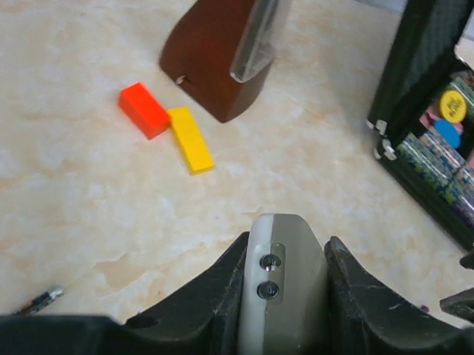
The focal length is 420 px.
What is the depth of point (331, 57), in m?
0.616
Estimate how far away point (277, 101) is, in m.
0.534
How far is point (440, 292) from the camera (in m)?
0.525
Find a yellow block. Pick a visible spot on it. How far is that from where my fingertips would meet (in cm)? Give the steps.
Where the fingertips would meet: at (288, 246), depth ≈ 14.9 cm
Yellow block: at (183, 124), depth ≈ 44.3 cm
Ahead = object depth - fingertip depth = 44.3 - 14.9 = 29.4 cm
Right of the fingertips ≈ -11.1 cm
Down from the fingertips ≈ -9.1 cm
Straight-line distance = sqrt(ahead^2 + right^2 + down^2) = sqrt(29.4^2 + (-11.1)^2 + (-9.1)^2) = 32.7 cm
